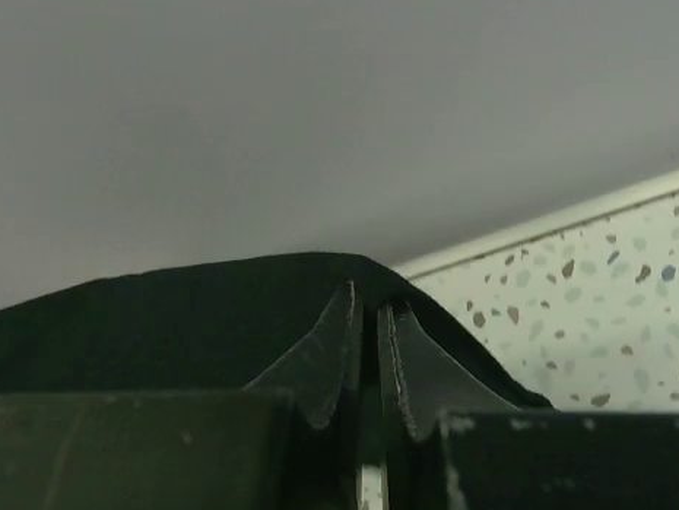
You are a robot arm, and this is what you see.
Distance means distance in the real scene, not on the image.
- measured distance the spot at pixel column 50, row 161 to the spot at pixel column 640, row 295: 57 cm
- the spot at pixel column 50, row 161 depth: 54 cm
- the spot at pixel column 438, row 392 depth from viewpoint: 8 cm
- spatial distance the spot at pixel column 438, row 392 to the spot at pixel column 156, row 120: 46 cm
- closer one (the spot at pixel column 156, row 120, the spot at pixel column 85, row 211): the spot at pixel column 156, row 120
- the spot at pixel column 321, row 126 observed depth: 50 cm
